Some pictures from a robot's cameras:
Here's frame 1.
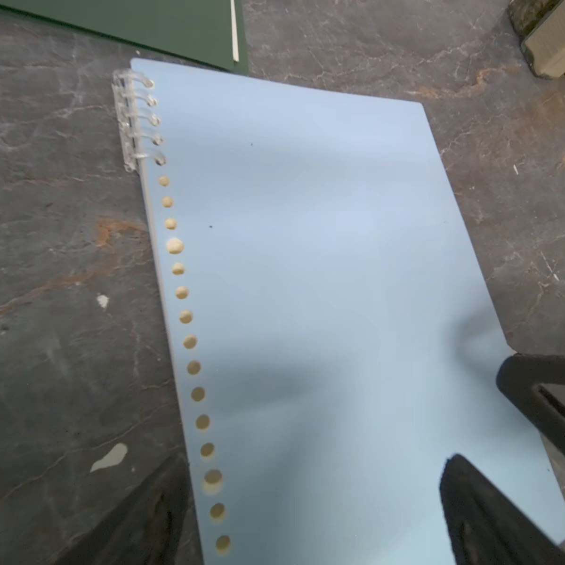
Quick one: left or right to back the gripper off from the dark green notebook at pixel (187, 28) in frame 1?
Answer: right
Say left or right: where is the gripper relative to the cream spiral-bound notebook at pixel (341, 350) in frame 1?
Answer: left
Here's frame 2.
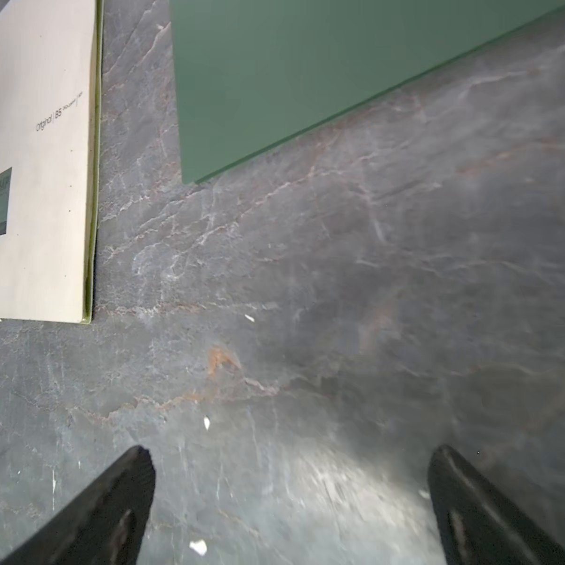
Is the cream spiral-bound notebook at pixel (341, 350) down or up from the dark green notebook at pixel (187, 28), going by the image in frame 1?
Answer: down
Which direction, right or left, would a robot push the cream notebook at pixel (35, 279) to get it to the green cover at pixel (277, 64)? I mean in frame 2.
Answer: right
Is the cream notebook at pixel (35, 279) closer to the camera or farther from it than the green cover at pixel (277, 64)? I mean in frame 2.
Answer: farther
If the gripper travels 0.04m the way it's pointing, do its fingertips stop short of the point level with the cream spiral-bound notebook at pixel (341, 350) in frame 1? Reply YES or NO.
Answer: YES
